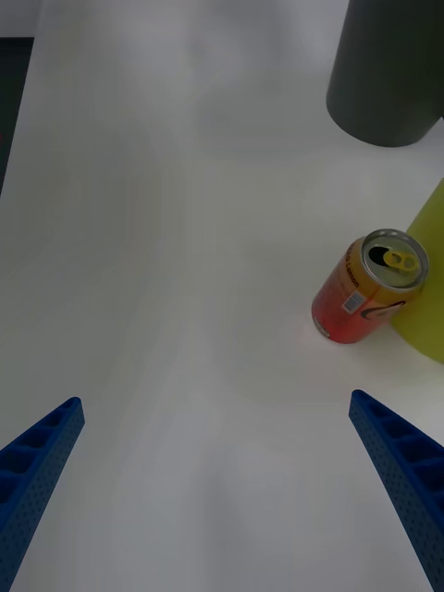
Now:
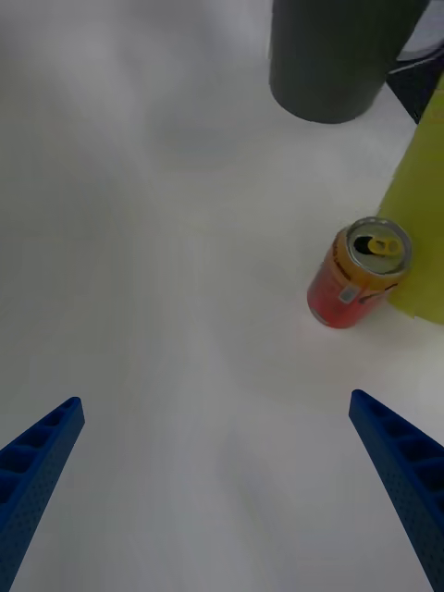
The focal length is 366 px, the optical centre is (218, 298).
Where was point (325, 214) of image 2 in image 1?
[352, 230]
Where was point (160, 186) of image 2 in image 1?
[196, 169]
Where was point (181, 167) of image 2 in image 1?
[221, 157]
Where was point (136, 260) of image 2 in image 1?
[155, 232]
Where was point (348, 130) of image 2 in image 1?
[395, 157]
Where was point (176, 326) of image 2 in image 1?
[177, 302]
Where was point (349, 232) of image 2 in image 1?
[366, 240]
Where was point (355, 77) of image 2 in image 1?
[413, 103]
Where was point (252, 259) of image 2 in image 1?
[269, 257]
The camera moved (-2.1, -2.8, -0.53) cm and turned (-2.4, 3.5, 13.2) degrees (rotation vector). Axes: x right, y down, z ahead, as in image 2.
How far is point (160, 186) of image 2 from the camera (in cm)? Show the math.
In image 1: (196, 169)
Lens distortion: small
Corrected for the turn = (196, 169) rotated by (2.4, -3.5, -13.2) degrees = (142, 162)
Parallax in y = 162 - 186 = -24 px
Pixels from centre = 162 - 298 = -136 px
Depth = (focal length * move down - pixels from centre * move ahead) / parallax = (366 * (-2.8) - (-136) * (-0.53)) / (-24) = (-1024.8 - 72.08) / (-24) = -1096.88 / (-24) = 45.7 cm
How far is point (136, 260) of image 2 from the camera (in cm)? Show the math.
In image 1: (155, 232)
Lens distortion: small
Corrected for the turn = (155, 232) rotated by (2.4, -3.5, -13.2) degrees = (116, 234)
Parallax in y = 234 - 260 = -26 px
Pixels from centre = 234 - 298 = -64 px
Depth = (focal length * move down - pixels from centre * move ahead) / parallax = (366 * (-2.8) - (-64) * (-0.53)) / (-26) = (-1024.8 - 33.92) / (-26) = -1058.72 / (-26) = 40.7 cm
